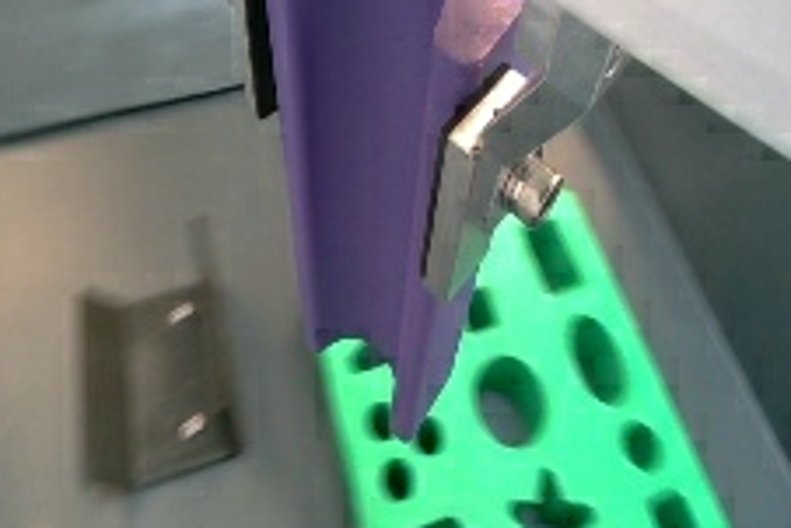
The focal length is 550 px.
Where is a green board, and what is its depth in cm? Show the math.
Location: (554, 484)
Edge pixels: (356, 511), (655, 375)
Size in the image = sqrt((655 - 356)**2 + (511 - 375)**2) = 328 px
True size ~ 23.0 cm
Depth = focal length * true size / size in the image = 550 * 23.0 / 328 = 38.6 cm
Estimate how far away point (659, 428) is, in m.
0.379
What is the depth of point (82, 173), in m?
0.522
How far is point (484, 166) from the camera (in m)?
0.112
